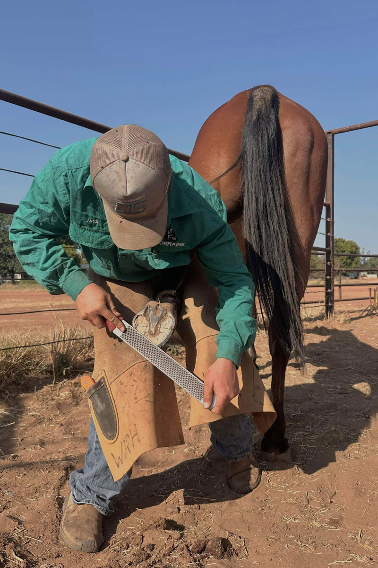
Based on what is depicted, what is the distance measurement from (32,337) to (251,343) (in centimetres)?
286

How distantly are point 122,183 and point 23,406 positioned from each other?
213 centimetres

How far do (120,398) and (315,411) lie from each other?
1.70 meters

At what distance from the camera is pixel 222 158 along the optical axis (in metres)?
2.52

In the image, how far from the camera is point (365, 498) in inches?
73.0

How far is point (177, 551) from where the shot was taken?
4.99ft

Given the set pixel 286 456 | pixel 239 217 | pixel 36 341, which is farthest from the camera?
pixel 36 341

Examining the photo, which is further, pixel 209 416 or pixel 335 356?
pixel 335 356

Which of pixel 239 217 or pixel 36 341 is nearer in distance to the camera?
pixel 239 217

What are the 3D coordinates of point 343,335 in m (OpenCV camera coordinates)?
(2.06, 0.68, 5.50)

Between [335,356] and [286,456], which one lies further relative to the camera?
[335,356]

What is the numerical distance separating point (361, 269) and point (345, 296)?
26.1ft

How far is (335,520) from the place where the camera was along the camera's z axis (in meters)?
1.71

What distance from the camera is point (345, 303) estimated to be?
11.0 metres

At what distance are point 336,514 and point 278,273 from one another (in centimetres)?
120

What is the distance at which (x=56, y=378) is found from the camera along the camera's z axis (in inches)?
131

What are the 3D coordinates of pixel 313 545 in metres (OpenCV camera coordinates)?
(0.47, 0.99, 1.57)

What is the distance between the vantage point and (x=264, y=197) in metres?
2.35

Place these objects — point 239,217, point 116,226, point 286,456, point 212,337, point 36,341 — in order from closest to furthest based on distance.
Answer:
point 116,226 < point 212,337 < point 286,456 < point 239,217 < point 36,341

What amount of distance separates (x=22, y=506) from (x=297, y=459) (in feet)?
4.49

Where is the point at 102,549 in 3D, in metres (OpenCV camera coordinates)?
(-0.33, 1.01, 1.58)

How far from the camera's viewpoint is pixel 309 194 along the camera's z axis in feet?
8.09

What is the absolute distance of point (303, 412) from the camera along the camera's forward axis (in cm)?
283
